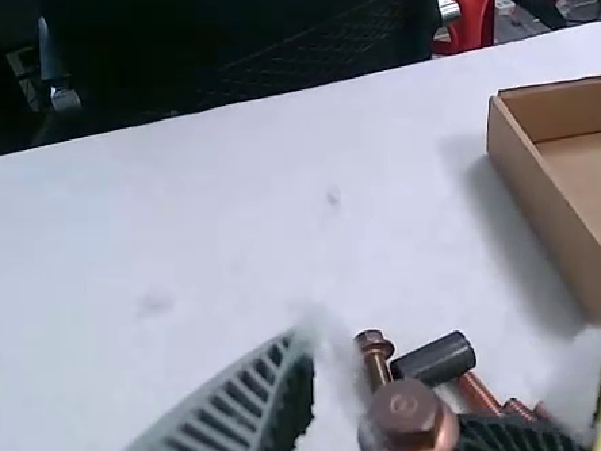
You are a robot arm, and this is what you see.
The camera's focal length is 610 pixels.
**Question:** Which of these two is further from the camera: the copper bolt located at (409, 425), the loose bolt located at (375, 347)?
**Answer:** loose bolt

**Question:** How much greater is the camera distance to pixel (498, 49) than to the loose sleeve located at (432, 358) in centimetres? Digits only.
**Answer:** 22.3

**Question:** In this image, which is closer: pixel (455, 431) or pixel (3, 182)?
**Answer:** pixel (455, 431)

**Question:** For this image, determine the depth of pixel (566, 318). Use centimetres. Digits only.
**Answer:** 28.9

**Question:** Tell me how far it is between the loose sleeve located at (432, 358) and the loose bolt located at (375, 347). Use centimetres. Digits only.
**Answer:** 2.8

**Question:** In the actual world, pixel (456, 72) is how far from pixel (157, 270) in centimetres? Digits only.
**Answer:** 27.3

